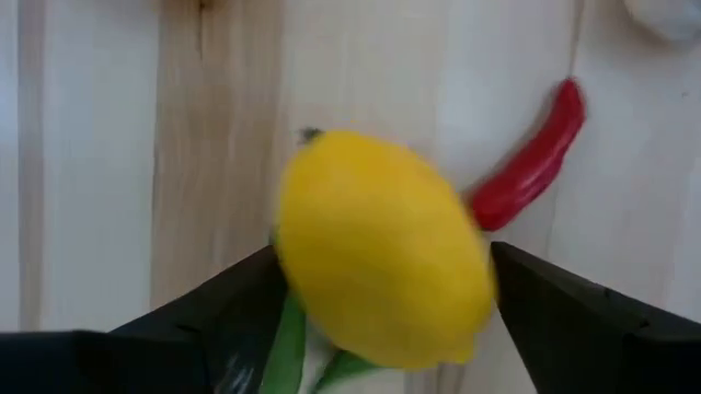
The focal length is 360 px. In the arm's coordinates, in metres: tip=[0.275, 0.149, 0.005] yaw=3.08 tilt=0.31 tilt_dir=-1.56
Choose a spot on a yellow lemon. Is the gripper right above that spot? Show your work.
Yellow lemon: pixel (380, 246)
Where the gripper would land: (389, 259)
Error right in the picture ≈ -0.005 m
Error up in the picture ≈ 0.011 m
Picture right, in the arm's axes = (cos(yaw), sin(yaw)) = (cos(3.08), sin(3.08)) = (-0.998, 0.062)
Picture up, in the arm's axes = (-sin(yaw), cos(yaw)) = (-0.062, -0.998)
Move = error right · picture right + error up · picture up = -0.005 · (-0.998, 0.062) + 0.011 · (-0.062, -0.998) = (0.004, -0.011) m
New position = tip + move = (0.275, 0.149) + (0.004, -0.011) = (0.279, 0.138) m
Distance to move = √(0.004² + (-0.011)²) = 0.012 m
Lined up (within 0.02 m)? 0.012 < 0.02, so yes
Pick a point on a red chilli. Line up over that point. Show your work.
Red chilli: pixel (527, 175)
Where the gripper would land: (389, 259)
Error right in the picture ≈ 0.041 m
Error up in the picture ≈ 0.027 m
Picture right, in the arm's axes = (cos(yaw), sin(yaw)) = (cos(3.08), sin(3.08)) = (-0.998, 0.062)
Picture up, in the arm's axes = (-sin(yaw), cos(yaw)) = (-0.062, -0.998)
Move = error right · picture right + error up · picture up = 0.041 · (-0.998, 0.062) + 0.027 · (-0.062, -0.998) = (-0.043, -0.024) m
New position = tip + move = (0.275, 0.149) + (-0.043, -0.024) = (0.232, 0.125) m
Distance to move = √((-0.043)² + (-0.024)²) = 0.049 m
Already lined up (within 0.02 m)? 0.049 ≥ 0.02, so no
